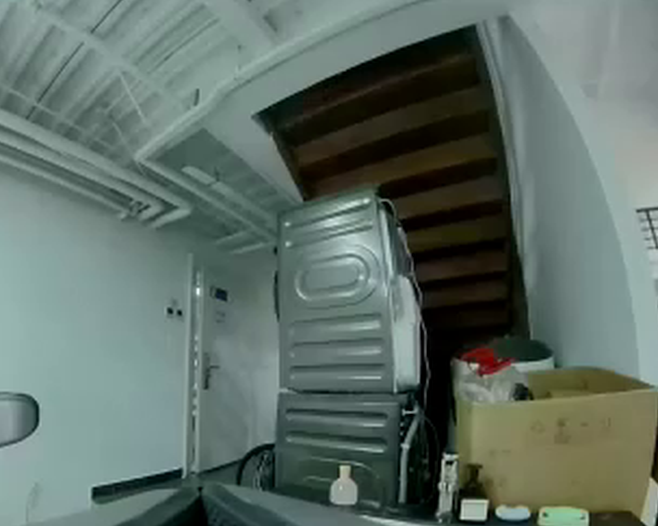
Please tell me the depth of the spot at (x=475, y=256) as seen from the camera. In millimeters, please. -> 2508 mm
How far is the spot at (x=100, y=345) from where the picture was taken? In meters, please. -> 1.860 m
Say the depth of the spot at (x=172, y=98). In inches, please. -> 64.9 in
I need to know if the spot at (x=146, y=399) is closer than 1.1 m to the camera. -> no
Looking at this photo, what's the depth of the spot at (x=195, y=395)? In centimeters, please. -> 258.5 cm
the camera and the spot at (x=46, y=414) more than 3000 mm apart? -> no
